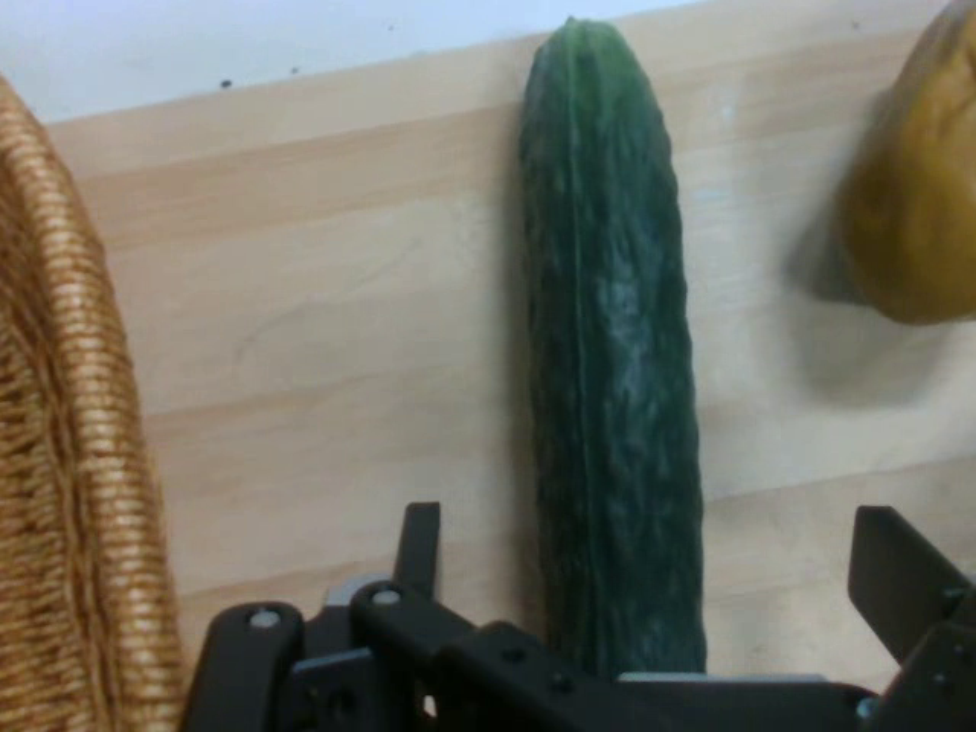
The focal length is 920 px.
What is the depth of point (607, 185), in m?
0.218
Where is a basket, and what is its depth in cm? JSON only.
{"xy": [89, 641], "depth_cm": 22.9}
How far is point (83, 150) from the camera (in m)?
0.269
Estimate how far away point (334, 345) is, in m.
0.253
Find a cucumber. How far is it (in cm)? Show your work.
Position in the image: (612, 382)
Endpoints: (530, 352), (690, 342)
Size in the image = sqrt((690 - 530)**2 + (352 - 342)**2) = 160 px
True size ~ 3.8 cm
Depth = focal length * true size / size in the image = 920 * 3.8 / 160 = 21.9 cm
